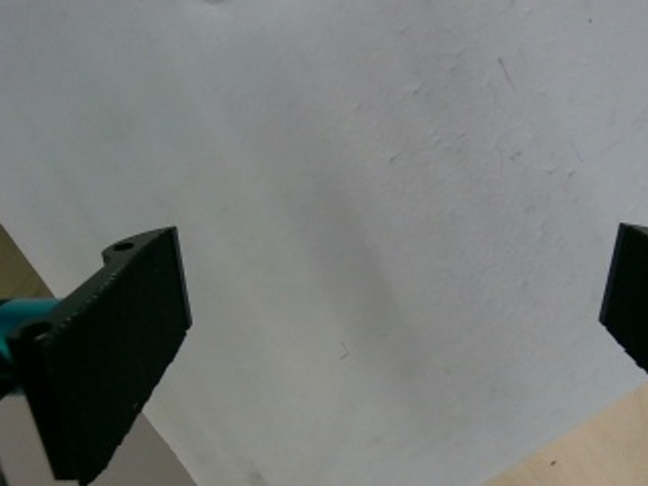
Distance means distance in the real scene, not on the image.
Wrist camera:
The distance separating point (586, 114) and point (268, 347) is roughly 19.4 centimeters.
The depth of point (539, 320) is 22.0 centimeters.
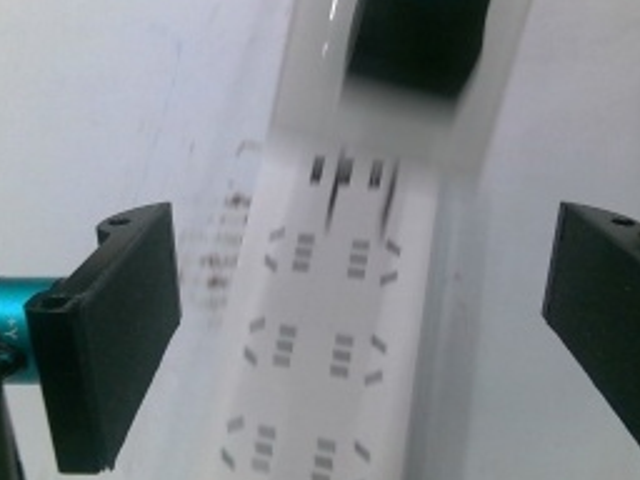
The distance separating point (1, 83) and point (13, 138) is roughly 5.1 centimeters.
The depth of point (191, 353) is 26.9 centimeters.
